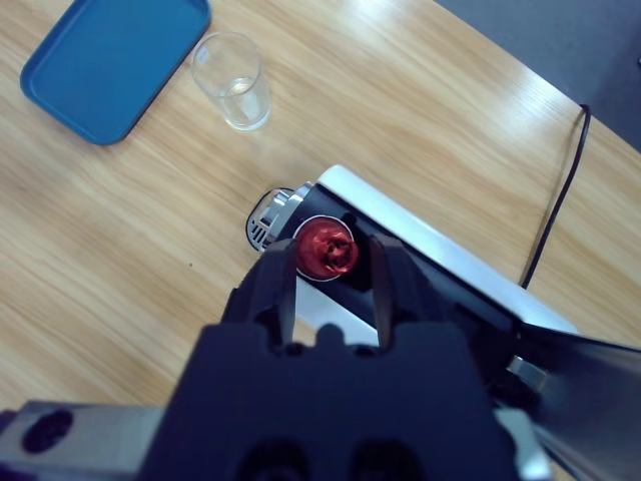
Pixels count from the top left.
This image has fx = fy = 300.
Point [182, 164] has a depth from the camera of 37.9 cm.
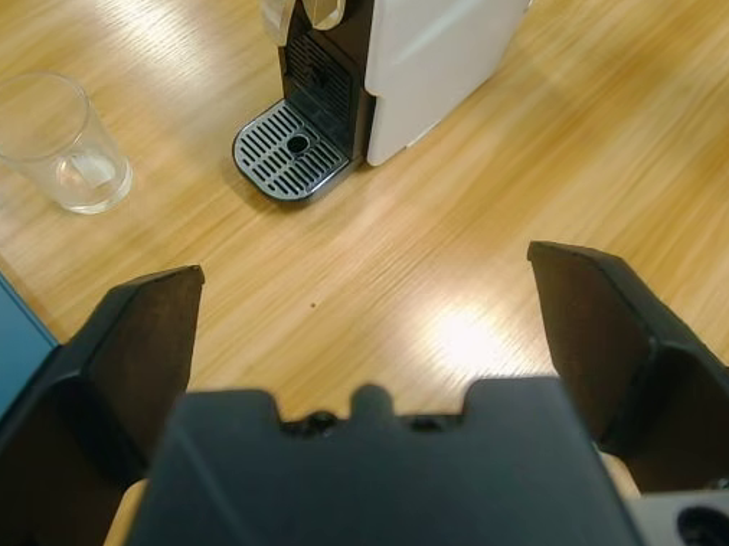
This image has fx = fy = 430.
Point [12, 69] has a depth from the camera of 39.0 cm.
